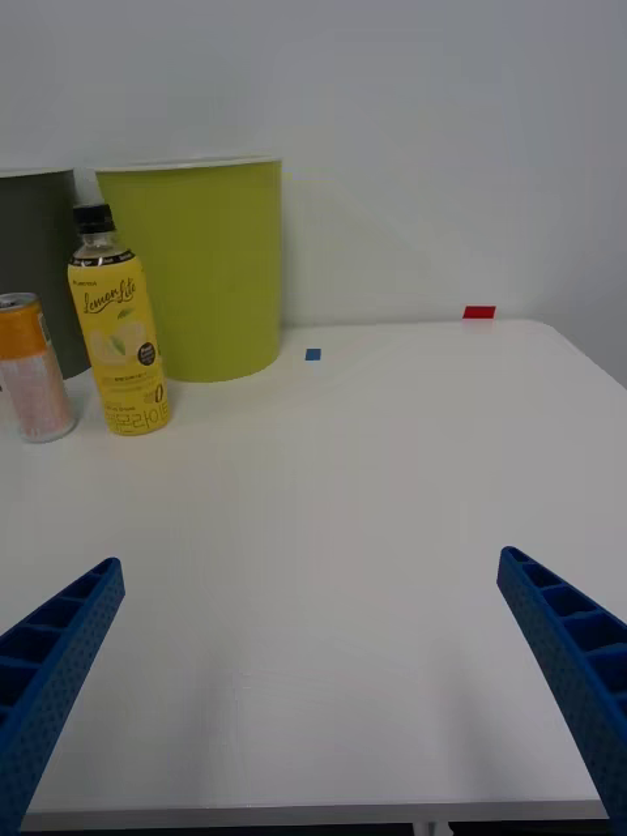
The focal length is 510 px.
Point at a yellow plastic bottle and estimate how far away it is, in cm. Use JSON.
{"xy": [110, 291], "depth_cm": 42.8}
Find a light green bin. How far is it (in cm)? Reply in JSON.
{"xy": [209, 254], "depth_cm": 51.6}
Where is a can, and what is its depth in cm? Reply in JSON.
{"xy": [29, 367], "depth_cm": 45.5}
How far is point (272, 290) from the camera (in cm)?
59.3
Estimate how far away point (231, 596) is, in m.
0.320
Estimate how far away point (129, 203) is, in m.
0.487
